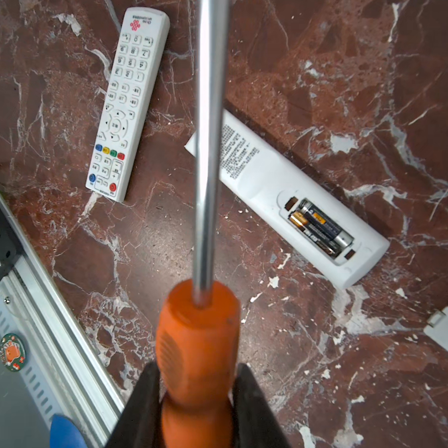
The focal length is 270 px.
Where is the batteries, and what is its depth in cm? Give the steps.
Location: (319, 227)
Edge pixels: (309, 239), (328, 217)
Size in pixels = √((328 − 309)² + (239 − 217)²) = 29 px
Actual size ≈ 2.2 cm
Distance from the camera = focal length × actual size / size in pixels = 270 × 2.2 / 29 = 20.5 cm
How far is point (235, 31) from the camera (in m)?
0.256
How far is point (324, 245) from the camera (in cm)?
21.3
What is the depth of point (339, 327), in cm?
22.7
